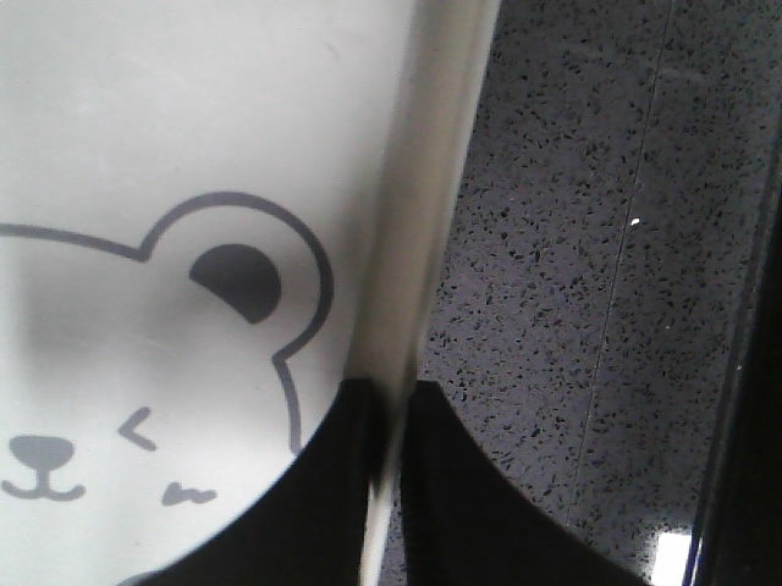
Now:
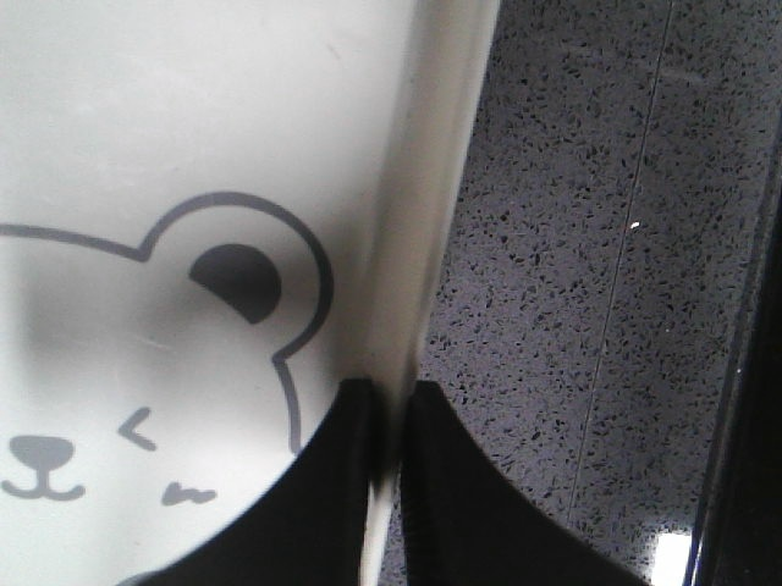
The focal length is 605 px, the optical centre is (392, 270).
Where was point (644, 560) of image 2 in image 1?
[644, 558]
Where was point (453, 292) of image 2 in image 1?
[453, 289]
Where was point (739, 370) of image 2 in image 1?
[740, 367]
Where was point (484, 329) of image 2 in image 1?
[484, 325]
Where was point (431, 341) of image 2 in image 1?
[431, 338]
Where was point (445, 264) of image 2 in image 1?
[444, 260]
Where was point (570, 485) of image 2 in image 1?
[569, 482]
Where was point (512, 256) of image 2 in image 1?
[512, 253]
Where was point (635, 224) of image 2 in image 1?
[636, 220]
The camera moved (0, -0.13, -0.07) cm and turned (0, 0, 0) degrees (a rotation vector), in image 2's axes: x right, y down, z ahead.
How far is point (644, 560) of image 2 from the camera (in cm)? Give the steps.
Same point in image 1: (644, 558)
Lens distortion: small
Corrected for the turn = (644, 558) rotated by (0, 0, 0) degrees = (644, 558)
Parallax in y = 558 - 560 = -2 px, too small to triangulate
Estimated depth ≈ 24.9 cm
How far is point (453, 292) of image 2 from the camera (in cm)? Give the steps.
Same point in image 1: (453, 289)
Lens distortion: small
Corrected for the turn = (453, 289) rotated by (0, 0, 0) degrees = (453, 289)
Parallax in y = 289 - 292 = -3 px, too small to triangulate
Estimated depth ≈ 23.6 cm
